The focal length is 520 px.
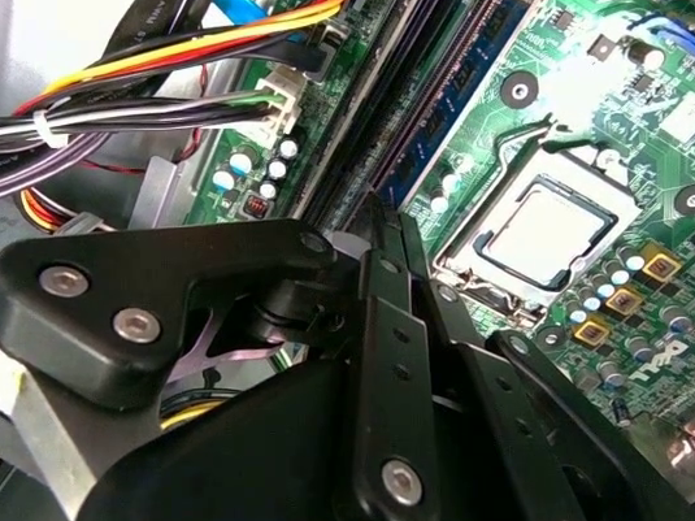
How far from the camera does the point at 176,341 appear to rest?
0.076 meters

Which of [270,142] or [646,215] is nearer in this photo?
[270,142]

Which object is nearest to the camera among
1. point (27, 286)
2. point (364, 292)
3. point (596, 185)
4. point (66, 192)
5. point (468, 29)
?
point (27, 286)

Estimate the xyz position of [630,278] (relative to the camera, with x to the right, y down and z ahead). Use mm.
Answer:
(108, 7, 194)

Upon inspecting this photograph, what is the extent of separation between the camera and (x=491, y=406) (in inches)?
3.52

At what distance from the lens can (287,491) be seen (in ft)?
0.213

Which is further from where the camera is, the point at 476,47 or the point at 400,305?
the point at 476,47

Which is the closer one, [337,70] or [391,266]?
[391,266]

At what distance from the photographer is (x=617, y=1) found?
0.149 meters

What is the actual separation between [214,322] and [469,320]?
0.062 metres

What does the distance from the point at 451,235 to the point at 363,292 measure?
0.090 m

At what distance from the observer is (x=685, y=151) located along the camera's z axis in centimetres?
17.0

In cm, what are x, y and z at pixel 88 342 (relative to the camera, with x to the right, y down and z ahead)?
(-3.5, 1.1, 6.9)

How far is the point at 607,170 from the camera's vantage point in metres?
0.173

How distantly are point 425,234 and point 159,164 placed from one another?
0.346ft

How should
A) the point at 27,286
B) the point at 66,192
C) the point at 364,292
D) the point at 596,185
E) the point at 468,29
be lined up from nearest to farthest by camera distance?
the point at 27,286 → the point at 364,292 → the point at 468,29 → the point at 596,185 → the point at 66,192

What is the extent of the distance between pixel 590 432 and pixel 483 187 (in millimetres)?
101

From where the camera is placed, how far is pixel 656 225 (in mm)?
185

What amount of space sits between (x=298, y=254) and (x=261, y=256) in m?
0.010

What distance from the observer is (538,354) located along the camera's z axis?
12.7 cm

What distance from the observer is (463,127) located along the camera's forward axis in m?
0.173

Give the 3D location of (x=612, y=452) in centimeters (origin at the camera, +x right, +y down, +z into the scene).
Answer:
(5.1, 3.7, 9.8)

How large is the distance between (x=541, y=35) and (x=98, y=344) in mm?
149
